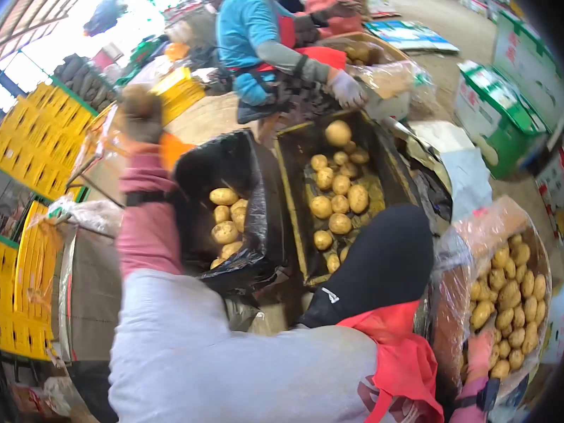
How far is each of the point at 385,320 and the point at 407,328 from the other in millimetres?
62

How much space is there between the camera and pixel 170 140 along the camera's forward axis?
2.913ft

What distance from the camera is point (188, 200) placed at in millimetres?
730

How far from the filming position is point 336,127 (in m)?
0.687

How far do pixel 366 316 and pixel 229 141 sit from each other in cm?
66.1

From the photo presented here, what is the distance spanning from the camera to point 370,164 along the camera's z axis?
89.0cm

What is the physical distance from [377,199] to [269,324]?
2.180 feet

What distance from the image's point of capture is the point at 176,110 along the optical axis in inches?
63.74

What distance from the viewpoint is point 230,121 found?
1.462 meters

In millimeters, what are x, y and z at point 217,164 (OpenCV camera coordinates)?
(-237, -177, 764)

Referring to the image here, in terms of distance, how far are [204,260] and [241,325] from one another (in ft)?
0.951

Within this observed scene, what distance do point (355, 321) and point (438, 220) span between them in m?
0.612

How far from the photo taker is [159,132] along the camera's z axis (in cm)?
35.0

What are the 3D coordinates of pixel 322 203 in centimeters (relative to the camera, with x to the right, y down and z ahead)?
(15.3, -3.0, 81.4)

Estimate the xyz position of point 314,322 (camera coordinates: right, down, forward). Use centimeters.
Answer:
(7.1, 22.8, 40.3)

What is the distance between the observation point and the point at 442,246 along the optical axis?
18.45 inches

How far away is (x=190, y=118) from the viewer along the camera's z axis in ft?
5.101
